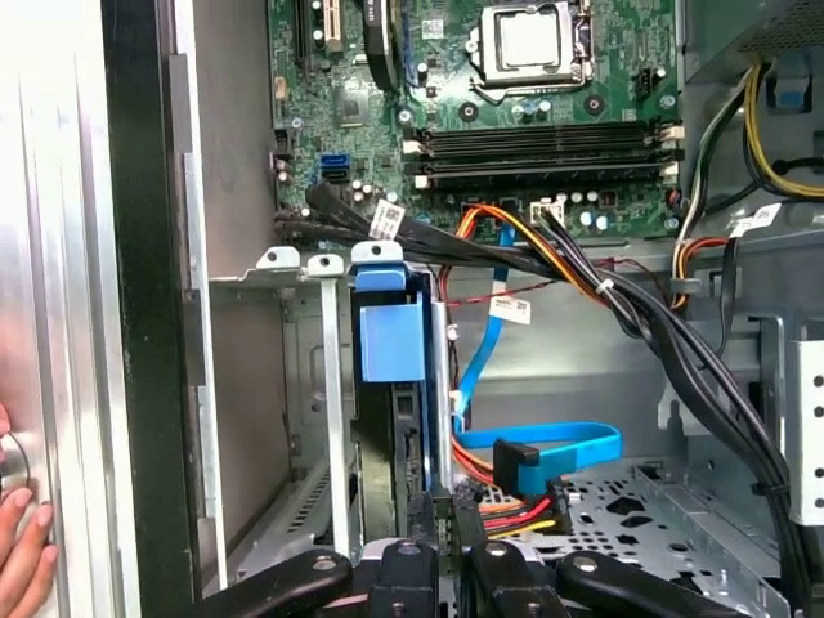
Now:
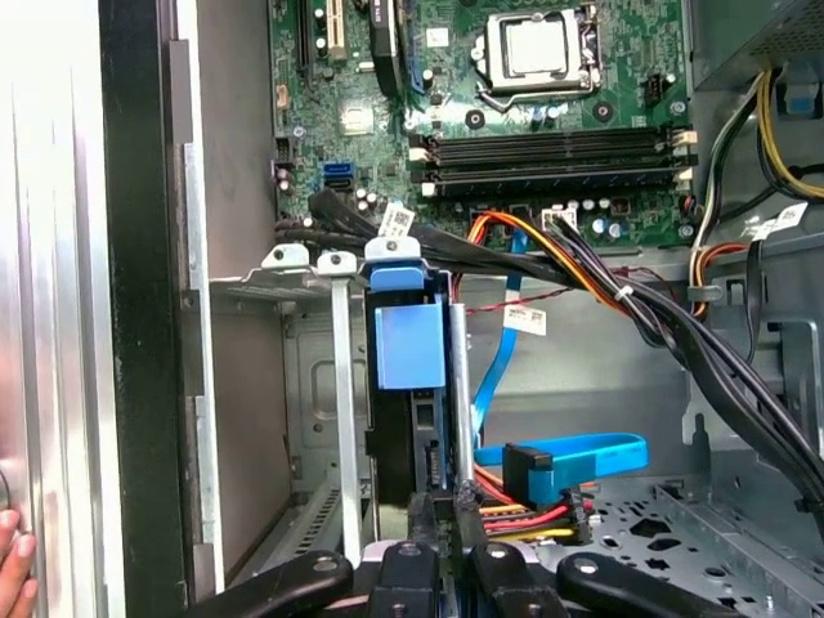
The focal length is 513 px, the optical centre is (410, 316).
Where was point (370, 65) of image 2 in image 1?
[365, 58]
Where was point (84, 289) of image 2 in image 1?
[92, 273]
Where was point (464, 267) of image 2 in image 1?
[452, 259]
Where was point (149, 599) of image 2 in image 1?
[159, 565]
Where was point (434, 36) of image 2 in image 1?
[430, 28]
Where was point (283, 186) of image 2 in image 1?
[282, 176]
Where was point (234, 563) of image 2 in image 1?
[236, 532]
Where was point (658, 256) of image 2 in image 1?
[644, 247]
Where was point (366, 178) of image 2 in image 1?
[362, 169]
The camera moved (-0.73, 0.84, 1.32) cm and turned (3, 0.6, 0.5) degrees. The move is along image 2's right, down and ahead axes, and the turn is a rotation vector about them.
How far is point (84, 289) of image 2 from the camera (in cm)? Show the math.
Same point in image 1: (92, 273)
Lens distortion: small
Corrected for the turn = (92, 273) rotated by (-3, -0.6, -0.5) degrees = (85, 303)
Shift in y = 303 - 289 = 14 px
Pixels from centre = 303 - 316 = -13 px
Depth = (focal length × move down - pixels from centre × move ahead) / shift = (513 × 0.84 - (-13) × 1.32) / 14 = (430.92 - (-17.16)) / 14 = 448.08 / 14 = 32.0 cm
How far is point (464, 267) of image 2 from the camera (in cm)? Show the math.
Same point in image 1: (452, 259)
Lens distortion: small
Corrected for the turn = (452, 259) rotated by (-3, -0.6, -0.5) degrees = (446, 286)
Shift in y = 286 - 267 = 19 px
Pixels from centre = 286 - 316 = -30 px
Depth = (focal length × move down - pixels from centre × move ahead) / shift = (513 × 0.84 - (-30) × 1.32) / 19 = (430.92 - (-39.6)) / 19 = 470.52 / 19 = 24.8 cm
